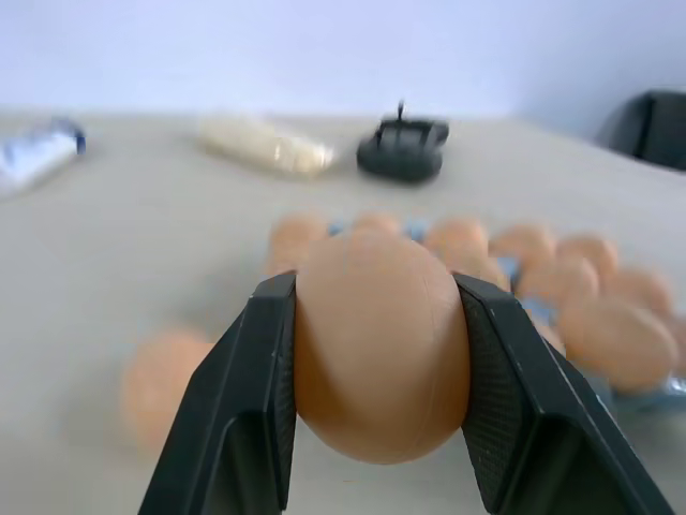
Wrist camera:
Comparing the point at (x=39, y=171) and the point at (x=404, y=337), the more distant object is the point at (x=39, y=171).
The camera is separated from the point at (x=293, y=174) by 48 cm.
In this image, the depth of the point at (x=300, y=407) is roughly 8 cm.
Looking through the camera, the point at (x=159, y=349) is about 17 cm away.
